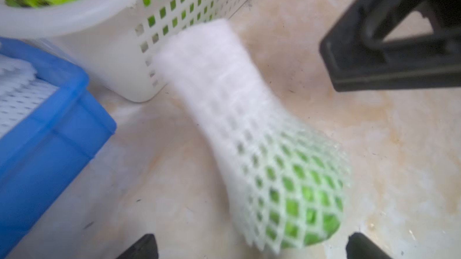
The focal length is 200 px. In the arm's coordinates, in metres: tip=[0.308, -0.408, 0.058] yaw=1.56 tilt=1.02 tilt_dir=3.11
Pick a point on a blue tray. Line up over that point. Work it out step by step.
Blue tray: pixel (22, 173)
Spot straight below the gripper: (249, 249)
Error right in the picture ≈ -0.134 m
Error up in the picture ≈ 0.034 m
Picture right, in the arm's axes = (cos(yaw), sin(yaw)) = (cos(1.56), sin(1.56)) = (0.011, 1.000)
Picture up, in the arm's axes = (-sin(yaw), cos(yaw)) = (-1.000, 0.011)
Move = error right * picture right + error up * picture up = -0.134 * (0.011, 1.000) + 0.034 * (-1.000, 0.011) = (-0.035, -0.134) m
Goal = tip + move = (0.308, -0.408) + (-0.035, -0.134) = (0.273, -0.542) m
Length of the move = sqrt((-0.035)^2 + (-0.134)^2) = 0.138 m
Lined up to begin with (within 0.02 m)? 0.138 >= 0.02, so no
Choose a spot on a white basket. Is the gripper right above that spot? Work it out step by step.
White basket: pixel (92, 24)
Spot straight below the gripper: (249, 249)
Error right in the picture ≈ -0.073 m
Error up in the picture ≈ 0.076 m
Picture right, in the arm's axes = (cos(yaw), sin(yaw)) = (cos(1.56), sin(1.56)) = (0.011, 1.000)
Picture up, in the arm's axes = (-sin(yaw), cos(yaw)) = (-1.000, 0.011)
Move = error right * picture right + error up * picture up = -0.073 * (0.011, 1.000) + 0.076 * (-1.000, 0.011) = (-0.077, -0.072) m
Goal = tip + move = (0.308, -0.408) + (-0.077, -0.072) = (0.231, -0.480) m
Length of the move = sqrt((-0.077)^2 + (-0.072)^2) = 0.105 m
Lined up (within 0.02 m)? 0.105 >= 0.02, so no
